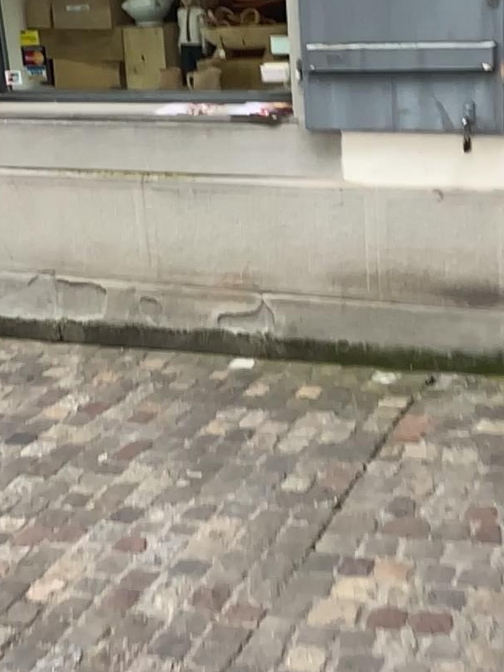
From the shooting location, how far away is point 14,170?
475 centimetres

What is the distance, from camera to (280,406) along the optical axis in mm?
4073

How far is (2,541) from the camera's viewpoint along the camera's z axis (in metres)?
3.35

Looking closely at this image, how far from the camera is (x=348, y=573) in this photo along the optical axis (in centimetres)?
305

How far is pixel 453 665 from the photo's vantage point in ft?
8.72

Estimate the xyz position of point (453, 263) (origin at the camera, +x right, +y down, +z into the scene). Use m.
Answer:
(0.63, -0.23, 4.16)

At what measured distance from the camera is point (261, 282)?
14.6 ft

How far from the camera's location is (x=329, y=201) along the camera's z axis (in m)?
4.26

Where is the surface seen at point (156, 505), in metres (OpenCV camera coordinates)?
(-0.25, 0.45, 3.49)

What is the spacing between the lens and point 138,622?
9.58 ft

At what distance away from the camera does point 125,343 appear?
4.68 metres
